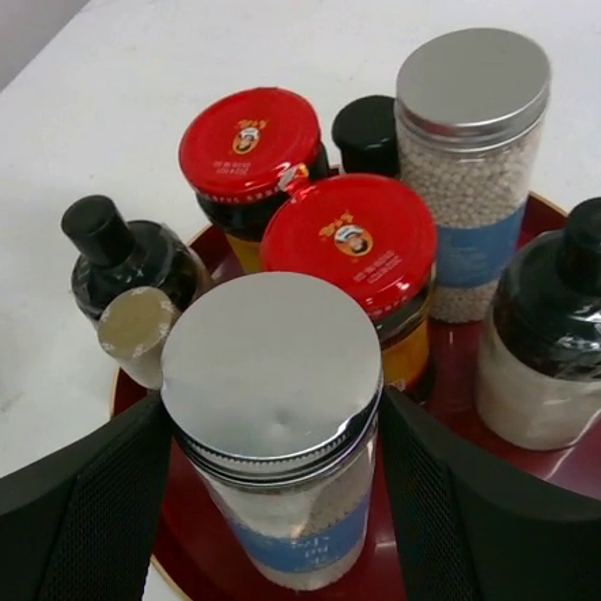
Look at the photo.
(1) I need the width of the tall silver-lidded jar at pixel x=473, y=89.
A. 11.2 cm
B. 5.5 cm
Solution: B
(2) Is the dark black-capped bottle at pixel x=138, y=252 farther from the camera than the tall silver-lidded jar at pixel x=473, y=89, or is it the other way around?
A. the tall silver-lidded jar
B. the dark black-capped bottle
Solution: B
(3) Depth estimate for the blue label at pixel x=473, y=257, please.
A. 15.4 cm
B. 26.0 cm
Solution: B
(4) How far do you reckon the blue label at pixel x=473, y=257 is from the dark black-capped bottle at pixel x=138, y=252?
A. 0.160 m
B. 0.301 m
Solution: A
